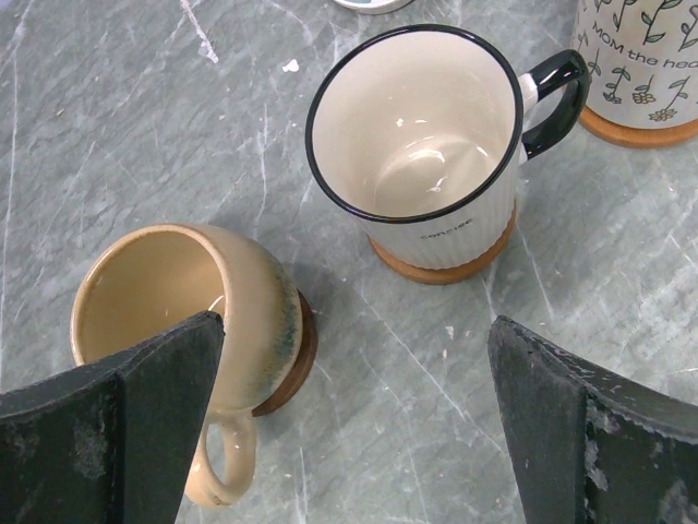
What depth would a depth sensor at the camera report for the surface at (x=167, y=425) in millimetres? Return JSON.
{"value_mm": 112}

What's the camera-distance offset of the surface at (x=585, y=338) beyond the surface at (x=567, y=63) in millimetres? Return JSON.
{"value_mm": 56}

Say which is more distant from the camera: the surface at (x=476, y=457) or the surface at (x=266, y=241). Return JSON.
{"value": "surface at (x=266, y=241)"}

